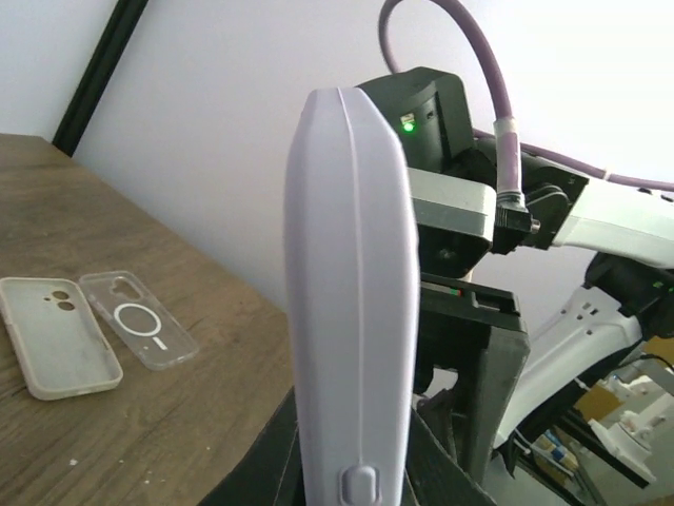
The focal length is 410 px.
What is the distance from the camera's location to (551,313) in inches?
28.66

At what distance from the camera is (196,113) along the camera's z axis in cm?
74.9

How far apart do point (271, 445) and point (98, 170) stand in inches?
34.75

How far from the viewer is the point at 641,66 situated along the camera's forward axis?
62.1 centimetres

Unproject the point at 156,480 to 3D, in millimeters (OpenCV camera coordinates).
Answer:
(-156, 188, 344)

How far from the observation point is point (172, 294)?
1.894 feet

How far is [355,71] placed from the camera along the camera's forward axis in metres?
0.698

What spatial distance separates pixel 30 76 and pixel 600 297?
33.93 inches

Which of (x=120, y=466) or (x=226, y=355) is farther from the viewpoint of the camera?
(x=226, y=355)

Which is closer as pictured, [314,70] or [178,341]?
[178,341]

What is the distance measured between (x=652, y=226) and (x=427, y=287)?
0.261m

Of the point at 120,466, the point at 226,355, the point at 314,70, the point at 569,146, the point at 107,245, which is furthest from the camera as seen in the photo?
the point at 314,70

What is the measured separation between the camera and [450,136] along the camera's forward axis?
24.3 centimetres

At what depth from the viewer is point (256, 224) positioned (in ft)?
2.539

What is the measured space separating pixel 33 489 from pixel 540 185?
40.6cm

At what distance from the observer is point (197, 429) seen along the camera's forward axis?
1.351 feet

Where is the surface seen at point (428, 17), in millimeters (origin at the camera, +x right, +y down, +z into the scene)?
(139, -382, 653)
